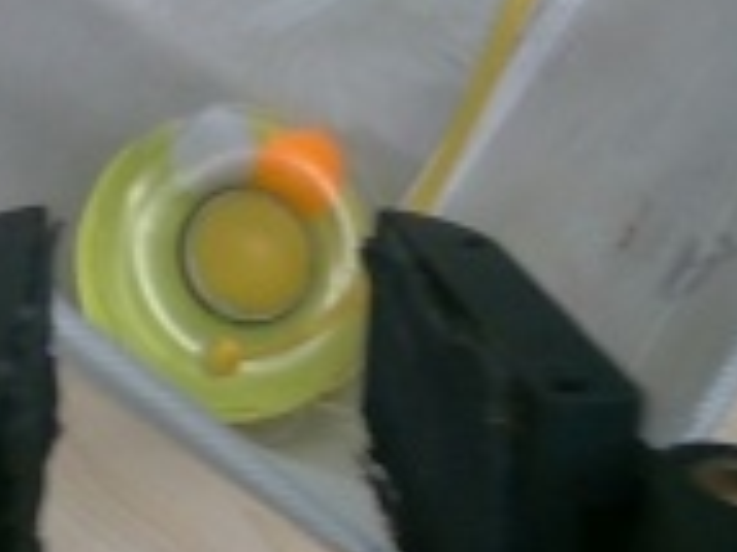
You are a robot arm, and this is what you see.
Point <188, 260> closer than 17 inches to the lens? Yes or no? Yes
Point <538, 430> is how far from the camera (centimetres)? 8 centimetres
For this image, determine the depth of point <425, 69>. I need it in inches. 15 inches
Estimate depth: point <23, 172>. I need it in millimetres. 337 millimetres
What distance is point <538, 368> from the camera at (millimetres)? 82 millimetres
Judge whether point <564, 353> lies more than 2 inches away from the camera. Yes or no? Yes
